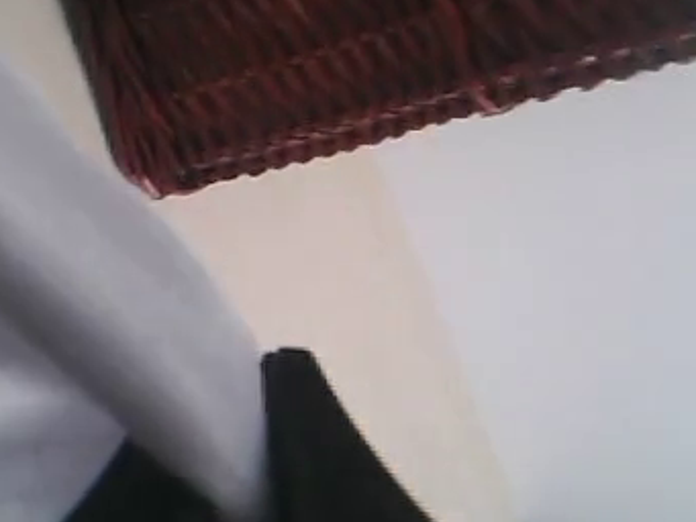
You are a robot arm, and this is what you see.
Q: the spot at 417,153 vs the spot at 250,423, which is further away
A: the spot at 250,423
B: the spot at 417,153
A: B
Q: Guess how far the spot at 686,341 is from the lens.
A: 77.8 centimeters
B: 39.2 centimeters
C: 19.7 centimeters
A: A
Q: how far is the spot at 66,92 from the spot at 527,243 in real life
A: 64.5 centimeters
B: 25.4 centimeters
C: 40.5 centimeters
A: C
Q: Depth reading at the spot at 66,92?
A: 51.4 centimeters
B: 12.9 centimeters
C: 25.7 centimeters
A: A
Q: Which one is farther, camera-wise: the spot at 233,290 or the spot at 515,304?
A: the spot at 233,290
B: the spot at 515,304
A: B
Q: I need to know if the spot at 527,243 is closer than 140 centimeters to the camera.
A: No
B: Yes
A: B
